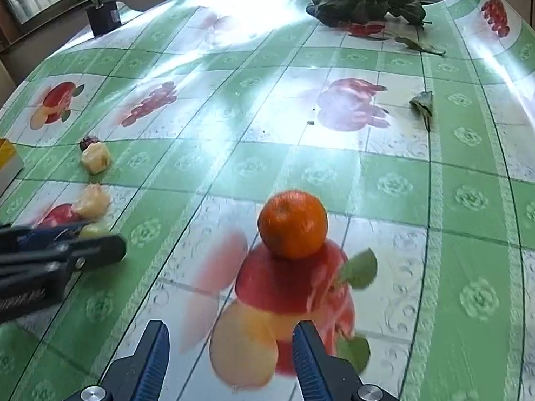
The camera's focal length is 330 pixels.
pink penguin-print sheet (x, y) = Pink penguin-print sheet not found.
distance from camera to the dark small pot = 46 cm.
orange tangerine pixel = (293, 225)
